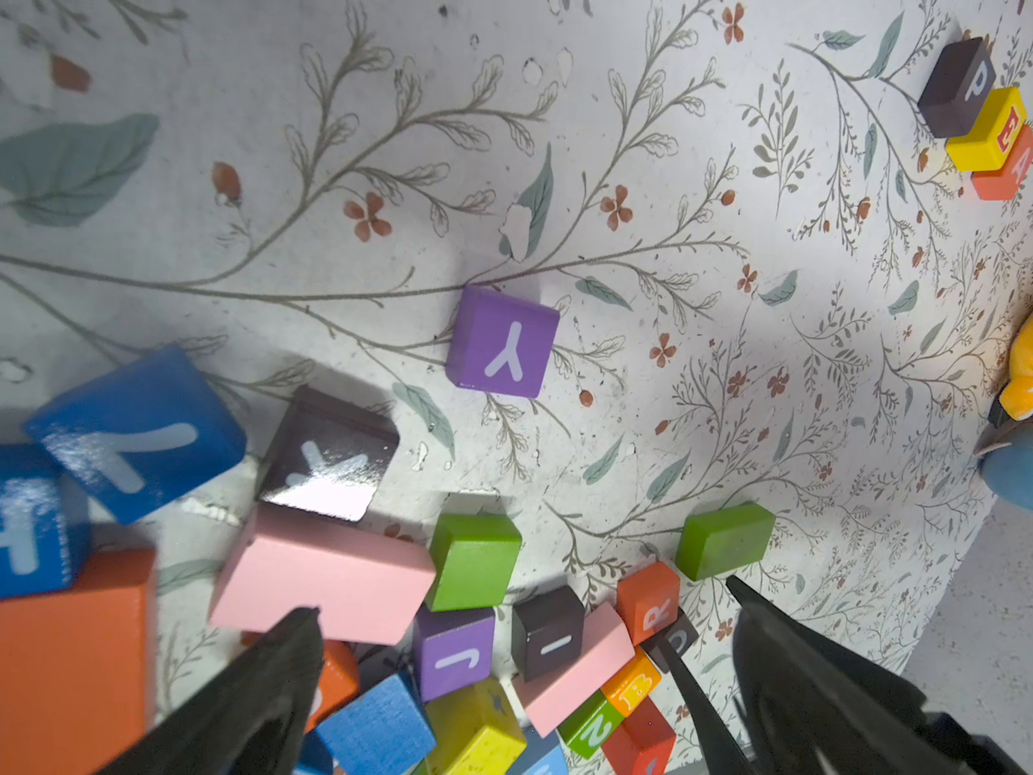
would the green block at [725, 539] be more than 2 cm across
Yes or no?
Yes.
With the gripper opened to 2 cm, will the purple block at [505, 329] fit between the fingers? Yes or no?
No.
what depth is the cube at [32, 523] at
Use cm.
The range from the camera to the cube at [32, 523] is 9.6 cm.
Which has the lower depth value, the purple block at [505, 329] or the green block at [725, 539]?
Depth-wise, of the purple block at [505, 329] and the green block at [725, 539], the nearer is the purple block.
